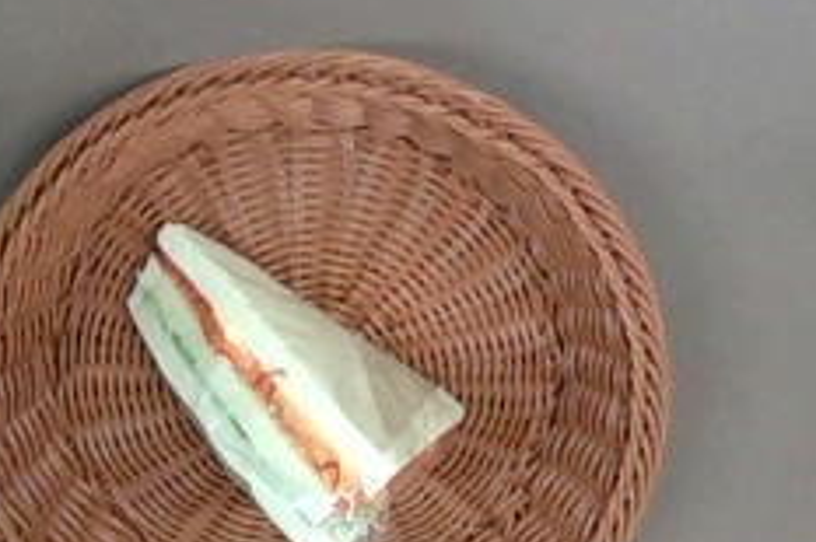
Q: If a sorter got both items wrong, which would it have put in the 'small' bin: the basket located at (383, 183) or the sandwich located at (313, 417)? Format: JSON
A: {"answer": "the basket"}
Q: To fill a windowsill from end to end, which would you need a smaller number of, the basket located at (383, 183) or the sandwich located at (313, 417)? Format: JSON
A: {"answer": "the basket"}
